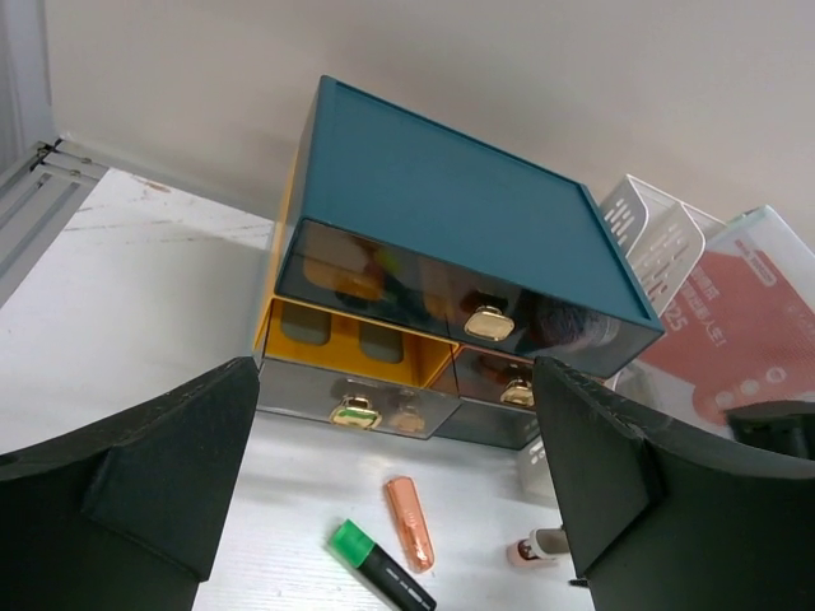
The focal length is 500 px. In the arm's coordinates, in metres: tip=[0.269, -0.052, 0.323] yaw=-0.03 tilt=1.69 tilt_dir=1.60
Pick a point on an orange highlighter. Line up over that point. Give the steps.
Orange highlighter: pixel (400, 490)
Going straight down, the gripper lands: below the image
Gap right in the image ≈ 0.135 m
Gap up in the image ≈ 0.130 m
Image right, in the arm's axes = (cos(yaw), sin(yaw)) = (cos(-0.03), sin(-0.03)) = (1.000, -0.030)
Image up, in the arm's axes = (-sin(yaw), cos(yaw)) = (0.030, 1.000)
Move = gap right × image right + gap up × image up = 0.135 × (1.000, -0.030) + 0.130 × (0.030, 1.000) = (0.139, 0.126) m
New position = tip + move = (0.269, -0.052) + (0.139, 0.126) = (0.408, 0.074) m
Distance to move = √(0.139² + 0.126²) = 0.188 m
Lined up already (within 0.02 m)? 0.188 ≥ 0.02, so no
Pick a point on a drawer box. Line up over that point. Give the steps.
Drawer box: pixel (423, 229)
Going straight down, the gripper lands: below the image
Gap right in the image ≈ 0.054 m
Gap up in the image ≈ 0.218 m
Image right, in the arm's axes = (cos(yaw), sin(yaw)) = (cos(-0.03), sin(-0.03)) = (1.000, -0.030)
Image up, in the arm's axes = (-sin(yaw), cos(yaw)) = (0.030, 1.000)
Move = gap right × image right + gap up × image up = 0.054 × (1.000, -0.030) + 0.218 × (0.030, 1.000) = (0.061, 0.216) m
New position = tip + move = (0.269, -0.052) + (0.061, 0.216) = (0.330, 0.164) m
Distance to move = √(0.061² + 0.216²) = 0.224 m
Lined up already (within 0.02 m)? 0.224 ≥ 0.02, so no
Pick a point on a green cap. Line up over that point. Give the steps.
Green cap: pixel (349, 541)
Going straight down, the gripper lands: below the image
Gap right in the image ≈ 0.088 m
Gap up in the image ≈ 0.075 m
Image right, in the arm's axes = (cos(yaw), sin(yaw)) = (cos(-0.03), sin(-0.03)) = (1.000, -0.030)
Image up, in the arm's axes = (-sin(yaw), cos(yaw)) = (0.030, 1.000)
Move = gap right × image right + gap up × image up = 0.088 × (1.000, -0.030) + 0.075 × (0.030, 1.000) = (0.090, 0.072) m
New position = tip + move = (0.269, -0.052) + (0.090, 0.072) = (0.359, 0.020) m
Distance to move = √(0.090² + 0.072²) = 0.115 m
Lined up already (within 0.02 m)? 0.115 ≥ 0.02, so no
